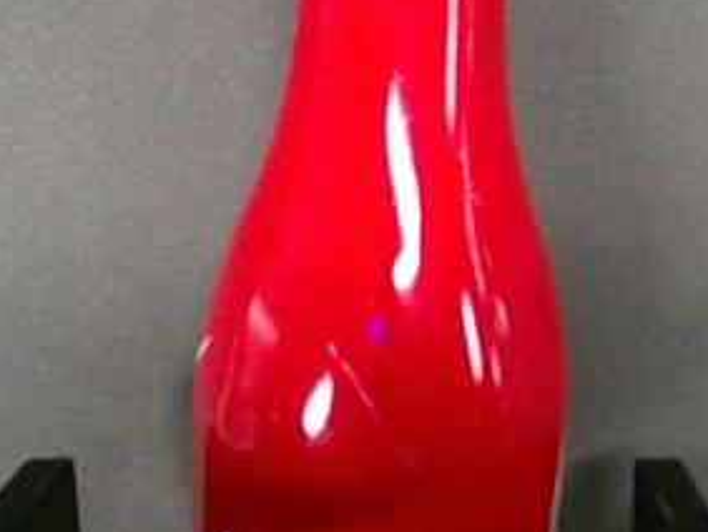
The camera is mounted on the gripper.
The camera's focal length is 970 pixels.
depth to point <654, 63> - 14.7 cm.
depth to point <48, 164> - 16.0 cm.
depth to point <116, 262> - 16.2 cm.
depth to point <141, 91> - 15.6 cm.
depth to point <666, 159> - 15.0 cm.
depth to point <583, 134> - 15.0 cm.
